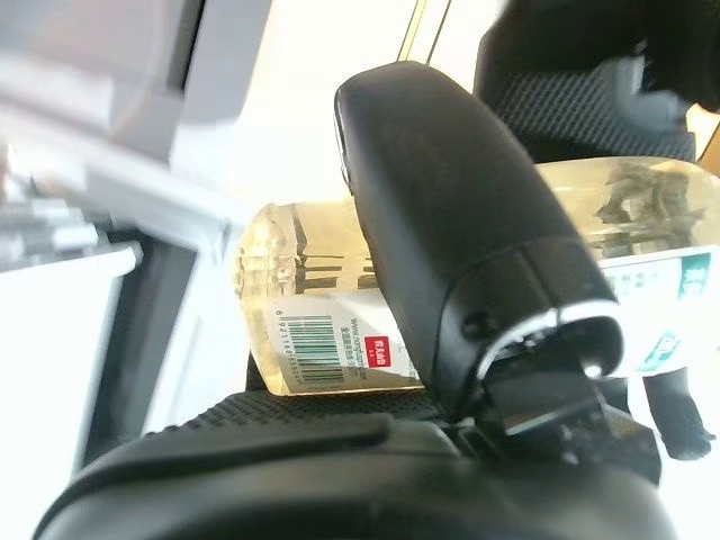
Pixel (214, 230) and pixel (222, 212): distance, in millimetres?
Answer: 15 millimetres
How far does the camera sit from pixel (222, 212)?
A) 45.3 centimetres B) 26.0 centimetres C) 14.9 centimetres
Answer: B)
